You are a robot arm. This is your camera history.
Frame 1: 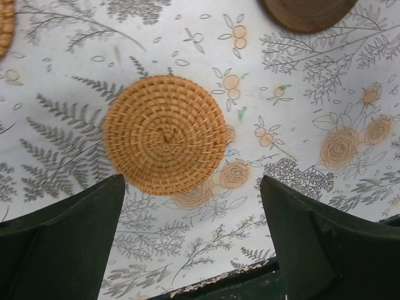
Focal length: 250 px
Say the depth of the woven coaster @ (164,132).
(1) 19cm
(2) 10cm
1
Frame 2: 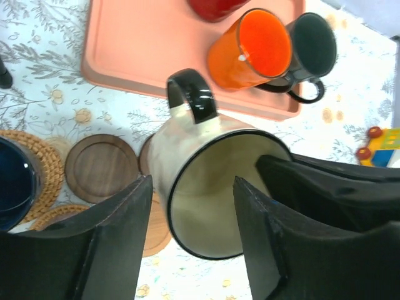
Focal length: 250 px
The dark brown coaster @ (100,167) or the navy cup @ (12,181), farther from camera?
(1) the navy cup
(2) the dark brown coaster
2
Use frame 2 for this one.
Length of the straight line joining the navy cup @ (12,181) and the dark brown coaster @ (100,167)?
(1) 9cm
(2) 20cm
1
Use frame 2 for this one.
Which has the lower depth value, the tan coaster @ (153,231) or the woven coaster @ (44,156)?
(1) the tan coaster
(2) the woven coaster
2
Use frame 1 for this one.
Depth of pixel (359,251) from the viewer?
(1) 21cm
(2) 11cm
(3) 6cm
3
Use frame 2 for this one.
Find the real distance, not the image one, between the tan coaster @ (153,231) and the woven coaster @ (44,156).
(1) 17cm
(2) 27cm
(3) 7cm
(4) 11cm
1
